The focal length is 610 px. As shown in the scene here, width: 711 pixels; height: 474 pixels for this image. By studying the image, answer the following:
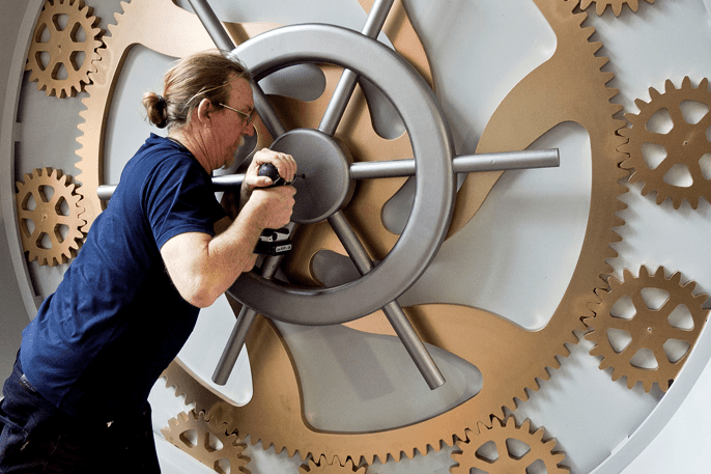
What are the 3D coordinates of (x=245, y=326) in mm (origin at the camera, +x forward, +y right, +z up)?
(1236, -221, -178)

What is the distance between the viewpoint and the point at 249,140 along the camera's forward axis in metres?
1.22

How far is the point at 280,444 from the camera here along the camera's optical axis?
1.29 m

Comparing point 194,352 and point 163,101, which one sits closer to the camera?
point 163,101

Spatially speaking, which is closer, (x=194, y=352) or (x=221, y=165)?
(x=221, y=165)

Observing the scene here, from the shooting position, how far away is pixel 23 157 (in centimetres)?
159

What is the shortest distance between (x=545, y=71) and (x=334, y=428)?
80 cm

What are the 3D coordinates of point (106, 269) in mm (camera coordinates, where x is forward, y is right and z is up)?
(1037, -420, -53)

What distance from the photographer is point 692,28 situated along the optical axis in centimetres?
93

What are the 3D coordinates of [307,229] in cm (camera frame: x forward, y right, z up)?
(120, -9, 1)

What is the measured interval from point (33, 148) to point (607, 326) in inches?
55.7

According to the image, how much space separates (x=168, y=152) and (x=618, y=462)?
913 millimetres

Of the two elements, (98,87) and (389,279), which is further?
(98,87)

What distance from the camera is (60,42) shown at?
1.44 m

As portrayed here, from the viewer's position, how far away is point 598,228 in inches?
39.6

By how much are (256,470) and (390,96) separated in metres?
0.85

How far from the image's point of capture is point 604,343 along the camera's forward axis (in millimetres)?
1021

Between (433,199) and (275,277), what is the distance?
367 millimetres

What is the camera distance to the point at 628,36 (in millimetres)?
964

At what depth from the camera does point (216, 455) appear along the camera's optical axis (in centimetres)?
137

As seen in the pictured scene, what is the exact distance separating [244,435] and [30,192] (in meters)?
0.83
